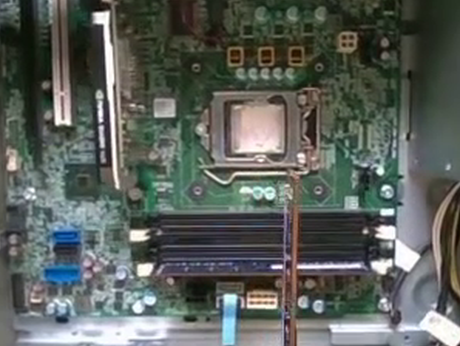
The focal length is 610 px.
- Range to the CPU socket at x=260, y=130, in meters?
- 0.372 m
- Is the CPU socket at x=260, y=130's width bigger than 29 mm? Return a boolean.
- True
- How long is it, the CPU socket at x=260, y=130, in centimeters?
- 7.0 cm
